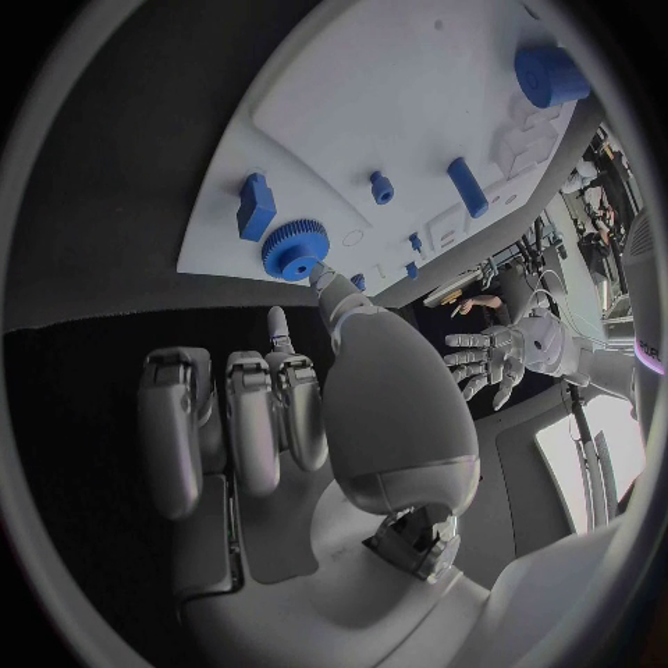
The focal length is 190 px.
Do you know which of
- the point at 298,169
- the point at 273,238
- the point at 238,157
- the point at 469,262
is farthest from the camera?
the point at 469,262

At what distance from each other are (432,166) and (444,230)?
0.483 feet

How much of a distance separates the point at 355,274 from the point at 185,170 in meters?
0.23

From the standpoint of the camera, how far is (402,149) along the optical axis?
8.4 centimetres

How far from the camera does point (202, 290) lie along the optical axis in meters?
0.15

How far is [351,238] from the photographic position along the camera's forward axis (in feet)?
0.59

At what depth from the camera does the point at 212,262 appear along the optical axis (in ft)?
0.41

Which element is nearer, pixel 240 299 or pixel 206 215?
pixel 206 215

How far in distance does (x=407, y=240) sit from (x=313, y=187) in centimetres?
16.4

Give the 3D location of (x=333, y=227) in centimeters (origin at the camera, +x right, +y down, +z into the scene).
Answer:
(0.4, -7.4, 15.3)

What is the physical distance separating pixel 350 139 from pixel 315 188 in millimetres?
42

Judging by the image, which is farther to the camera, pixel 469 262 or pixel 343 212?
pixel 469 262

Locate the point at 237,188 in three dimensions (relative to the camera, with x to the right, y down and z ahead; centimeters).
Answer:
(-5.1, -6.5, 8.6)

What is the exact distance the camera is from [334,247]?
0.597ft

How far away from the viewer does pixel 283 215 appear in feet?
0.39

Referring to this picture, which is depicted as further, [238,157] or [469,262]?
[469,262]

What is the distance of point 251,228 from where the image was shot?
3.37 inches

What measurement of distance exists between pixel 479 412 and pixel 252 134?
342.9 cm

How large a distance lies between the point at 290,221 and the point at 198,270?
0.08 meters

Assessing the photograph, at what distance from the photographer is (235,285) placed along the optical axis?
175 mm

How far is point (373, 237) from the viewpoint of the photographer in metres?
0.19

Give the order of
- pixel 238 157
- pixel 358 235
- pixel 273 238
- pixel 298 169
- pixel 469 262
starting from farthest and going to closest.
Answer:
pixel 469 262
pixel 358 235
pixel 273 238
pixel 298 169
pixel 238 157

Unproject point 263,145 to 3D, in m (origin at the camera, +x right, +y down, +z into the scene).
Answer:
(-0.032, -0.075, 0.071)
